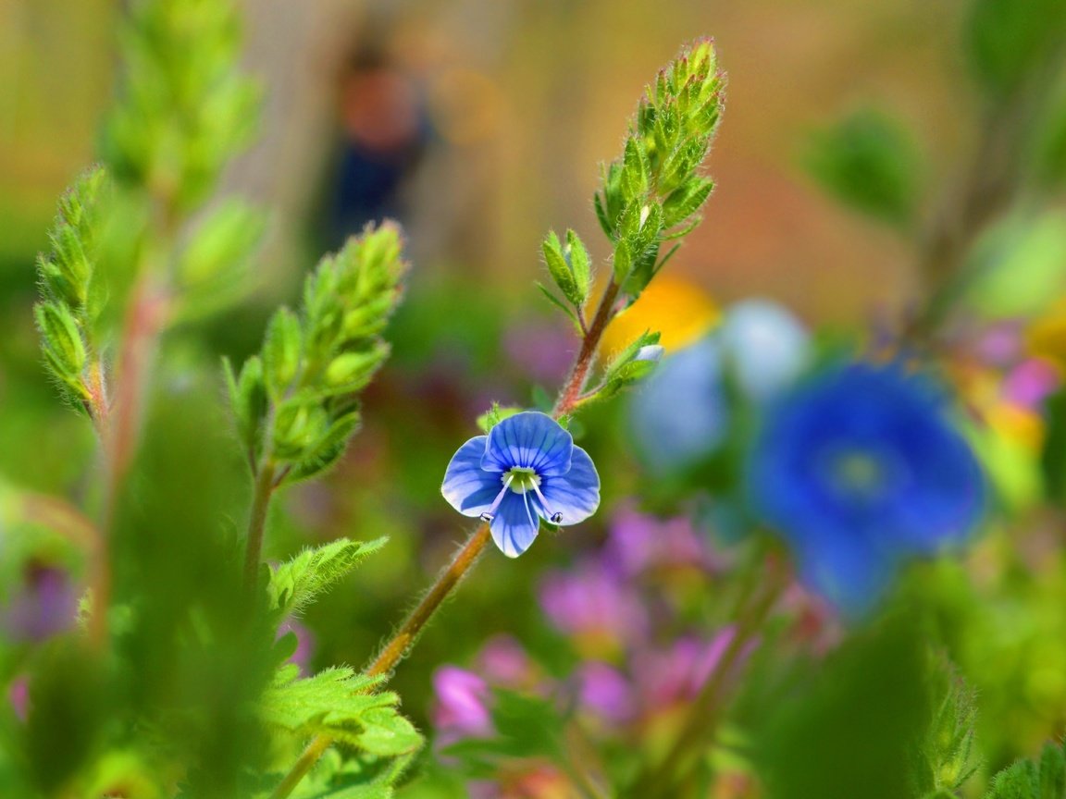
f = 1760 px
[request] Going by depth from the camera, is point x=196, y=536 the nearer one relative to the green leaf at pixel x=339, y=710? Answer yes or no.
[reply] Yes.
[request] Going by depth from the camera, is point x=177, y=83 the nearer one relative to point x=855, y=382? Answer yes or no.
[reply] Yes.
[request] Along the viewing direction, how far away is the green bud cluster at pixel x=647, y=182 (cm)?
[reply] About 12.3 cm.
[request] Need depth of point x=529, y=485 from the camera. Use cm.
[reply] About 13.0 cm.
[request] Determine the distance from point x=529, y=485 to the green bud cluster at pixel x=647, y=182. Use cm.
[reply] About 2.4 cm.
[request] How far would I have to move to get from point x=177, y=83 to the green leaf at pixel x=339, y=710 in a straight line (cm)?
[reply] About 4.3 cm.
